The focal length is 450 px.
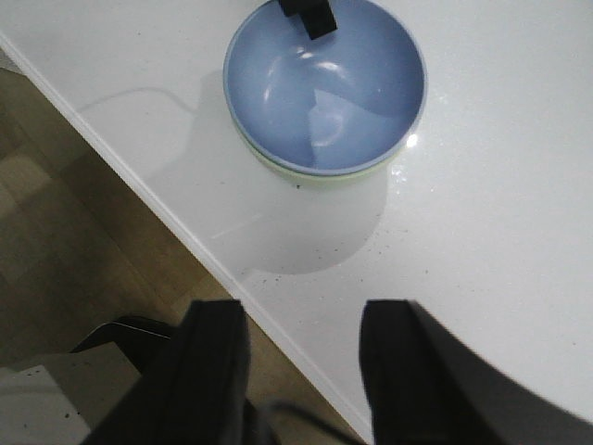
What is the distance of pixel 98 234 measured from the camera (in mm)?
1203

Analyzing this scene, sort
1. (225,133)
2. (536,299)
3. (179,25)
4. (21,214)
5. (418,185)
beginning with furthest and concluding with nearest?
(21,214) → (179,25) → (225,133) → (418,185) → (536,299)

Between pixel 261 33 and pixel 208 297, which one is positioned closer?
pixel 261 33

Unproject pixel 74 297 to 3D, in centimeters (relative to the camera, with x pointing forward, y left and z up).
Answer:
(114.4, 56.4, -21.1)

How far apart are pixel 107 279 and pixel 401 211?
100.9cm

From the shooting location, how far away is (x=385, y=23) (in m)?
0.317

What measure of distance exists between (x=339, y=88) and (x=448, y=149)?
98 mm

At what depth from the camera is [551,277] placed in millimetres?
311

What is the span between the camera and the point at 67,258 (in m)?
1.184

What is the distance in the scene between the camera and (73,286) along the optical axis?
1.154 metres

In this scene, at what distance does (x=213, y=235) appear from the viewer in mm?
337

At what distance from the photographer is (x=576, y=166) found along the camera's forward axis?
1.117 ft

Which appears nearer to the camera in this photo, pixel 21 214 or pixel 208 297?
pixel 208 297

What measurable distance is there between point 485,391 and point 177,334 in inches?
2.27

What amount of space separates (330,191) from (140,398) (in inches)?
10.90

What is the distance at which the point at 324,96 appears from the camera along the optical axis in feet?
1.205

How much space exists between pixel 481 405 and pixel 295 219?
0.890ft

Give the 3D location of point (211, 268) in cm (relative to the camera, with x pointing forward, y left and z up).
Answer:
(32.9, 6.4, -4.0)

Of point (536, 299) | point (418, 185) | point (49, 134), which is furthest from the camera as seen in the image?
point (49, 134)

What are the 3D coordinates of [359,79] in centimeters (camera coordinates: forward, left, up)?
(35.4, -4.7, 10.4)

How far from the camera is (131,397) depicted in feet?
0.250

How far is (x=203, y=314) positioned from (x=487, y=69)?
35.9 centimetres

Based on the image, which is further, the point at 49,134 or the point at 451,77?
the point at 49,134
